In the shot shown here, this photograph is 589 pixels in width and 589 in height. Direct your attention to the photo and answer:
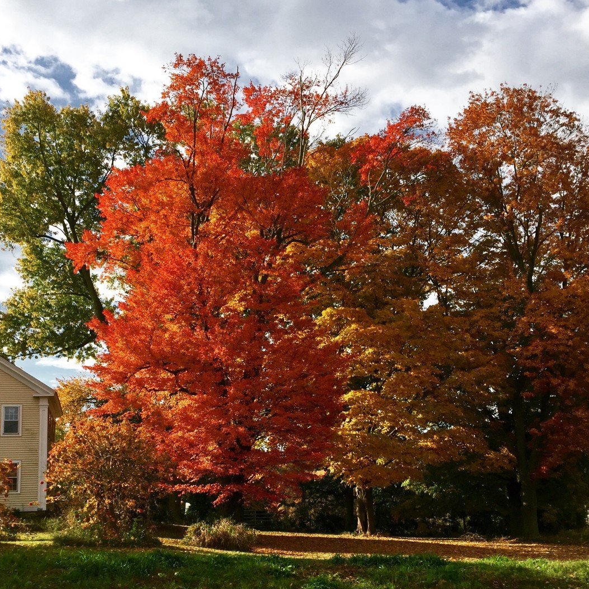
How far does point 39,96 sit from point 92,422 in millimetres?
19582

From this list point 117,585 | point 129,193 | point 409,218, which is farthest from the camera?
point 409,218

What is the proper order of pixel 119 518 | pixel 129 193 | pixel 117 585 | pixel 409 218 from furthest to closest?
pixel 409 218 → pixel 129 193 → pixel 119 518 → pixel 117 585

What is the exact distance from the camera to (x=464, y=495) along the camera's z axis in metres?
28.0

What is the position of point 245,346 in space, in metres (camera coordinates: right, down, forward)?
(-1.36, 1.44, 17.60)

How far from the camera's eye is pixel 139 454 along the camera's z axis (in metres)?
17.6

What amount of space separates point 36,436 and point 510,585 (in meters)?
22.1

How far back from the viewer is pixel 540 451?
2517 centimetres

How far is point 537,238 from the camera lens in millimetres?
25273

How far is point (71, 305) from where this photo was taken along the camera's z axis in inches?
1246

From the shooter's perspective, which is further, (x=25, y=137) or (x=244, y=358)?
(x=25, y=137)

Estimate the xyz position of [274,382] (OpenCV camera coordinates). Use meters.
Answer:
(-0.56, 2.47, 17.81)

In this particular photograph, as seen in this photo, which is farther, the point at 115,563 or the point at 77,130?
the point at 77,130

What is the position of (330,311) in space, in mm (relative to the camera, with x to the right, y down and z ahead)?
(1304, 601, 22942)

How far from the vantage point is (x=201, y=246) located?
1888cm

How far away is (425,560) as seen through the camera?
1435 centimetres

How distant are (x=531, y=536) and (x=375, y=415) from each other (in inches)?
312

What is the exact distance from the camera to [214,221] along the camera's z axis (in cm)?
2051

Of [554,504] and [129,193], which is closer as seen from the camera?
[129,193]

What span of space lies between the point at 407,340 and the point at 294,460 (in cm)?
695

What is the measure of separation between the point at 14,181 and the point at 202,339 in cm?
1741

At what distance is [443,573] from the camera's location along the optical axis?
43.7ft

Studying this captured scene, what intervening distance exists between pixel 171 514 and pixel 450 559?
1640cm
